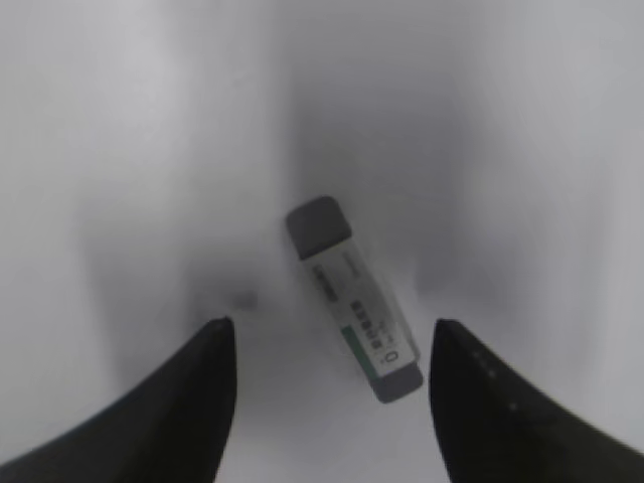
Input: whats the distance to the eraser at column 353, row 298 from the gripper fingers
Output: ~2.1 cm
